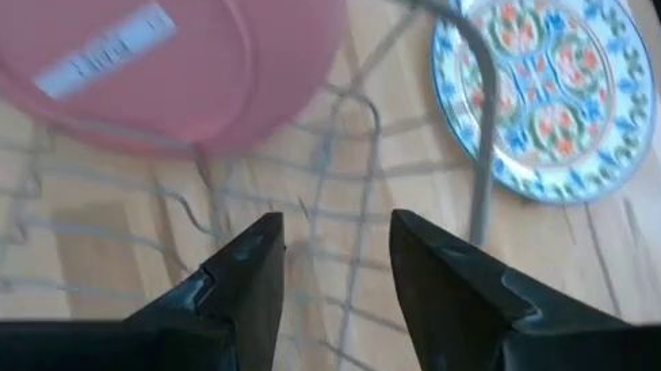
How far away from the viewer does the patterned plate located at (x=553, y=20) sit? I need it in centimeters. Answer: around 36.2 centimeters
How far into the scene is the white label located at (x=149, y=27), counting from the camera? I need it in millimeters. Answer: around 176 millimeters
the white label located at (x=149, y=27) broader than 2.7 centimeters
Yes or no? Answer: no
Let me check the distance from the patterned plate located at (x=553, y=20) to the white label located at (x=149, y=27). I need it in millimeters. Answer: around 336 millimeters
